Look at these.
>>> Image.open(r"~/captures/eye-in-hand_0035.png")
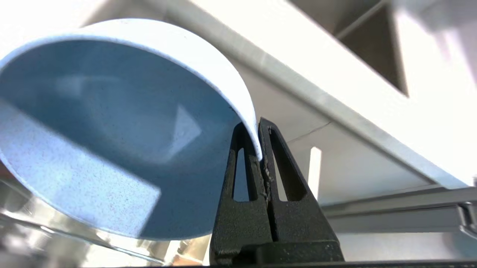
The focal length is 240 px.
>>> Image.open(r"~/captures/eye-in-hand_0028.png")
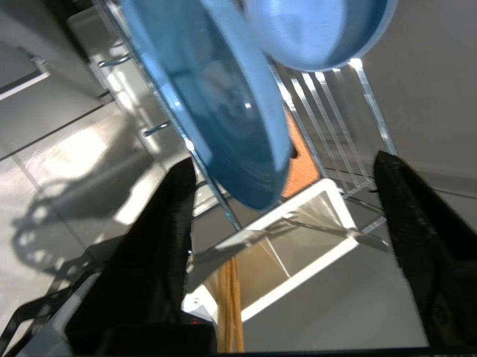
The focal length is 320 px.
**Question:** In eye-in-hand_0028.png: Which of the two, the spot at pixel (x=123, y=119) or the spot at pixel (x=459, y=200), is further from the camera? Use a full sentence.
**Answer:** For the spot at pixel (x=123, y=119) versus the spot at pixel (x=459, y=200), the deeper object is the spot at pixel (x=123, y=119).

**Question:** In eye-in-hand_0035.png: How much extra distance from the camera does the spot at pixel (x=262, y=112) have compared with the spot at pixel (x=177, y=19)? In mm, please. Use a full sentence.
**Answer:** From the camera, the spot at pixel (x=262, y=112) is more distant than the spot at pixel (x=177, y=19) by 132 mm.

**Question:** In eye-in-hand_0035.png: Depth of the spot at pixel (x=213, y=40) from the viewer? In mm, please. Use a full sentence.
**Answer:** The distance between the lens and the spot at pixel (x=213, y=40) is 330 mm.

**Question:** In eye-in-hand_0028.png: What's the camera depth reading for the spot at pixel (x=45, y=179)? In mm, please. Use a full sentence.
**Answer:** The estimated depth of the spot at pixel (x=45, y=179) from the camera is 782 mm.

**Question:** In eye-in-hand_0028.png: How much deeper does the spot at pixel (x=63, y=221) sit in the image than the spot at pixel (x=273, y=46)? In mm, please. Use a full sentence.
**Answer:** The front-to-back separation from the spot at pixel (x=273, y=46) back to the spot at pixel (x=63, y=221) is 501 mm.

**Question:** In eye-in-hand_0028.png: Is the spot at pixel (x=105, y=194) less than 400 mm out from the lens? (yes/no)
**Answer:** no

